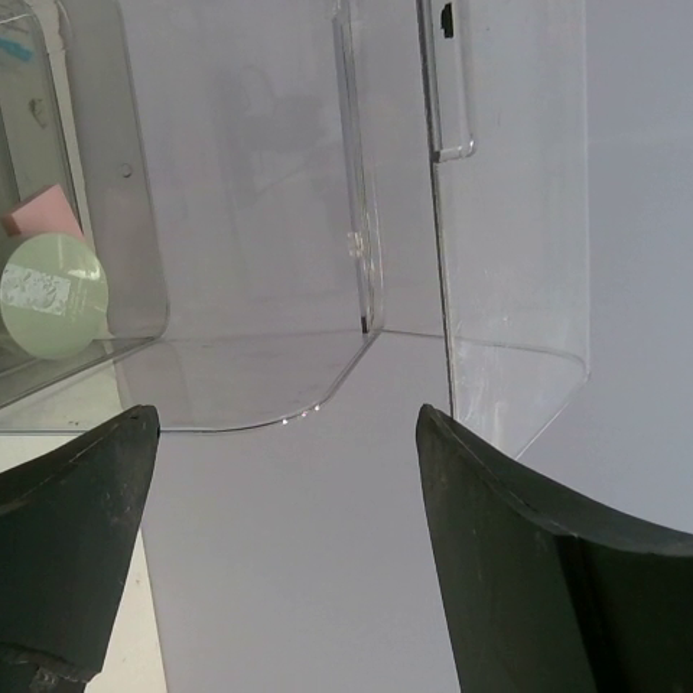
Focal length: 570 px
Prompt: Pushing the grey-green disc rightward: does that bring it nearer the image centre?
Response: yes

Prompt: Which of the gripper's sides, left or right, faces away from the grey-green disc from the wrist camera's view?
Response: right

